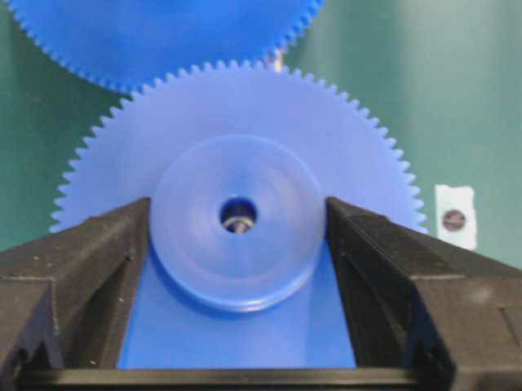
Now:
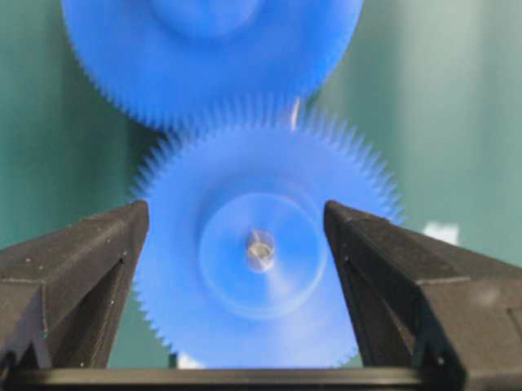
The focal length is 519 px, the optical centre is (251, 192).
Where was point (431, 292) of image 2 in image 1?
on the gripper
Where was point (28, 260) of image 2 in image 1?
on the gripper
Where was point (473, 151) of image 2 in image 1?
[488, 96]
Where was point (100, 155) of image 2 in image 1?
[55, 124]
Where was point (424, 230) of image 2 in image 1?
[431, 192]
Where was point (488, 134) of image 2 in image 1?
[506, 76]
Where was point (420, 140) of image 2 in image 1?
[426, 87]
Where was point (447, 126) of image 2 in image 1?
[458, 68]
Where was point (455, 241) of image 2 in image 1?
[466, 202]
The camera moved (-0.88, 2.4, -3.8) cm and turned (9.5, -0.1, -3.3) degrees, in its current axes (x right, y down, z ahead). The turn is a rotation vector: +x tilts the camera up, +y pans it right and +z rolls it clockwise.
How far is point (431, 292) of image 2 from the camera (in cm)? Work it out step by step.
In image 1: it moves with the camera, so can't triangulate
Depth by eye ~ 9.0 cm
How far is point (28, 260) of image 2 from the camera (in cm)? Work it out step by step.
In image 1: it moves with the camera, so can't triangulate
Depth by eye ~ 10.8 cm
